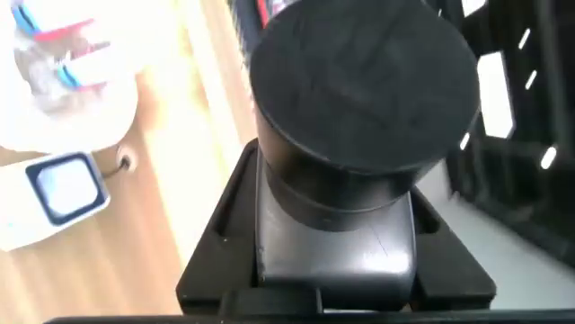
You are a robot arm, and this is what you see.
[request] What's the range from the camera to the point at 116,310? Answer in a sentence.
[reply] Looking through the camera, the point at 116,310 is about 509 millimeters away.
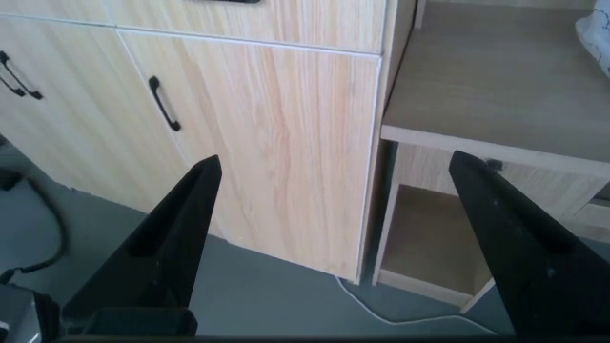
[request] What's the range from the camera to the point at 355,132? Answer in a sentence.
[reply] Looking through the camera, the point at 355,132 is about 493 millimeters away.
